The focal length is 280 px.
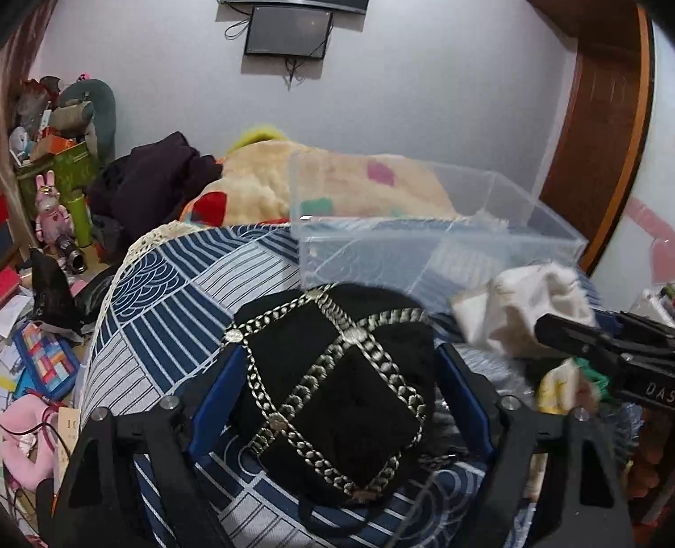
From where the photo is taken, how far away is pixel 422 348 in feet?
0.36

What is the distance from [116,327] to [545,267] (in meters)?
0.31

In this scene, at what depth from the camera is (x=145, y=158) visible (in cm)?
50.0

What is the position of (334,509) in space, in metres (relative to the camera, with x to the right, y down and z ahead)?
(-0.002, 0.111, 0.094)

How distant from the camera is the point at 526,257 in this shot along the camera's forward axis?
6.75 inches

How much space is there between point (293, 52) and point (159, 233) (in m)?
1.24

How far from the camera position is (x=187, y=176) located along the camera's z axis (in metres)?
0.53

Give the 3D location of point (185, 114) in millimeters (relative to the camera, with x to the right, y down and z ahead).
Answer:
(-803, -841, 1107)

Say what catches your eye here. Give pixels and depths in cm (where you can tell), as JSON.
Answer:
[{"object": "wooden door", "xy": [599, 120]}, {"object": "blue patterned bedspread", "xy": [162, 307], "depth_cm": 18.0}, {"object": "beige fleece blanket", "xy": [340, 183], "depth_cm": 27.7}, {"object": "empty clear plastic box", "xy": [429, 236]}]

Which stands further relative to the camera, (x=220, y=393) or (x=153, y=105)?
(x=153, y=105)

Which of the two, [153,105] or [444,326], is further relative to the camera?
[153,105]

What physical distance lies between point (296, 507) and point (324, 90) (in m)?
1.54

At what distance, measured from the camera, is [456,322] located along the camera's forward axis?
0.633ft

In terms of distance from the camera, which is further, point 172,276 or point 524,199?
point 524,199

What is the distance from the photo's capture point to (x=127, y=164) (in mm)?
522

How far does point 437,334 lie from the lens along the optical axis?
0.18 metres

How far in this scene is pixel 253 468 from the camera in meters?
0.11

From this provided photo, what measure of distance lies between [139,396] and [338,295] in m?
0.14
